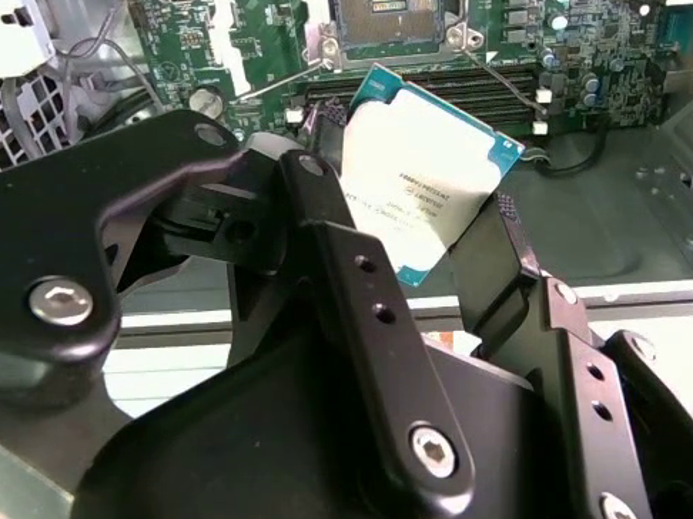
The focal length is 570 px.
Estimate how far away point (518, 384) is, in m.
0.096
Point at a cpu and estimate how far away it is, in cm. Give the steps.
Location: (427, 184)
Opposite edges: (343, 145), (473, 219)
Size in the image = √((473 − 343)² + (219 − 145)²) = 150 px
Real size ≈ 4.0 cm
Distance = focal length × real size / size in the image = 570 × 4.0 / 150 = 15.2 cm
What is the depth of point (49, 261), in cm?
6.8
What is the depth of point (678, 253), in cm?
25.0
